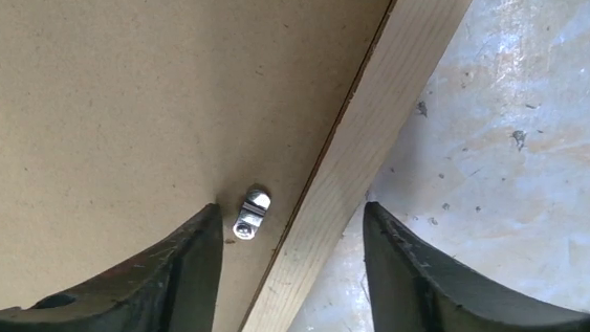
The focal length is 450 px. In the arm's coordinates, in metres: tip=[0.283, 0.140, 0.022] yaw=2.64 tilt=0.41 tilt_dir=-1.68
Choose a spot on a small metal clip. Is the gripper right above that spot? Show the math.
Small metal clip: at (257, 202)
Where the gripper would land: (294, 206)
Error right in the picture ≈ -0.013 m
Error up in the picture ≈ 0.000 m
Picture right, in the arm's axes = (cos(yaw), sin(yaw)) = (cos(2.64), sin(2.64)) = (-0.877, 0.481)
Picture up, in the arm's axes = (-sin(yaw), cos(yaw)) = (-0.481, -0.877)
Move = error right × picture right + error up × picture up = -0.013 × (-0.877, 0.481) + 0.000 × (-0.481, -0.877) = (0.011, -0.006) m
New position = tip + move = (0.283, 0.140) + (0.011, -0.006) = (0.294, 0.134) m
Length of the move = √(0.011² + (-0.006)²) = 0.013 m
Lined up (within 0.02 m)? 0.013 < 0.02, so yes
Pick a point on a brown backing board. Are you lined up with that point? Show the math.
Brown backing board: at (114, 40)
Where the gripper would land: (294, 206)
Error right in the picture ≈ -0.052 m
Error up in the picture ≈ 0.054 m
Picture right, in the arm's axes = (cos(yaw), sin(yaw)) = (cos(2.64), sin(2.64)) = (-0.877, 0.481)
Picture up, in the arm's axes = (-sin(yaw), cos(yaw)) = (-0.481, -0.877)
Move = error right × picture right + error up × picture up = -0.052 × (-0.877, 0.481) + 0.054 × (-0.481, -0.877) = (0.020, -0.072) m
New position = tip + move = (0.283, 0.140) + (0.020, -0.072) = (0.303, 0.068) m
Length of the move = √(0.020² + (-0.072)²) = 0.075 m
Lined up (within 0.02 m)? 0.075 ≥ 0.02, so no
